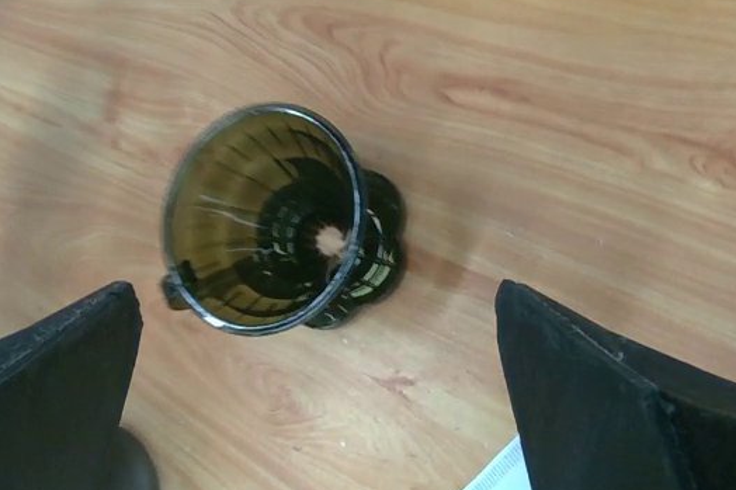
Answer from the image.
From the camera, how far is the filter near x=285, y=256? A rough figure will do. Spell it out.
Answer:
Thirty-three centimetres
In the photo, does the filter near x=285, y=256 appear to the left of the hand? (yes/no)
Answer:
Yes
